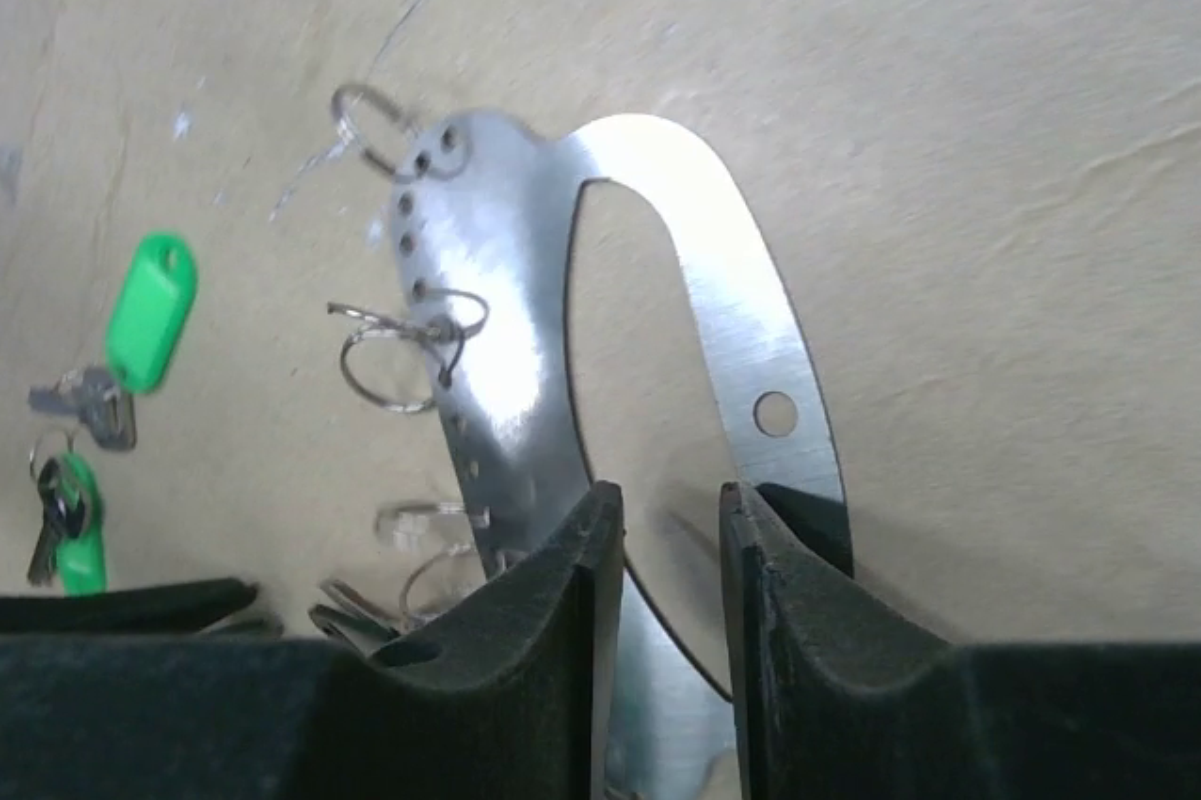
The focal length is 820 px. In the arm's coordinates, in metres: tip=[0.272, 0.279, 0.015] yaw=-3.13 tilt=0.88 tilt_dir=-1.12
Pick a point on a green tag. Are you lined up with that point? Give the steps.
Green tag: at (159, 283)
Going straight down, the gripper lands at: (692, 489)
Error right in the image ≈ -0.154 m
Error up in the image ≈ 0.041 m
Image right, in the arm's axes = (cos(yaw), sin(yaw)) = (cos(-3.13), sin(-3.13)) = (-1.000, -0.012)
Image up, in the arm's axes = (-sin(yaw), cos(yaw)) = (0.012, -1.000)
Move = error right × image right + error up × image up = -0.154 × (-1.000, -0.012) + 0.041 × (0.012, -1.000) = (0.154, -0.039) m
Target = tip + move = (0.272, 0.279) + (0.154, -0.039) = (0.426, 0.240) m
Length of the move = √(0.154² + (-0.039)²) = 0.159 m
Lined up (within 0.02 m)? 0.159 ≥ 0.02, so no
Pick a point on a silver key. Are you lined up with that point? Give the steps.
Silver key: at (87, 396)
Going straight down, the gripper lands at: (692, 489)
Error right in the image ≈ -0.195 m
Error up in the image ≈ 0.009 m
Image right, in the arm's axes = (cos(yaw), sin(yaw)) = (cos(-3.13), sin(-3.13)) = (-1.000, -0.012)
Image up, in the arm's axes = (-sin(yaw), cos(yaw)) = (0.012, -1.000)
Move = error right × image right + error up × image up = -0.195 × (-1.000, -0.012) + 0.009 × (0.012, -1.000) = (0.195, -0.007) m
Target = tip + move = (0.272, 0.279) + (0.195, -0.007) = (0.467, 0.272) m
Length of the move = √(0.195² + (-0.007)²) = 0.195 m
Lined up (within 0.02 m)? 0.195 ≥ 0.02, so no
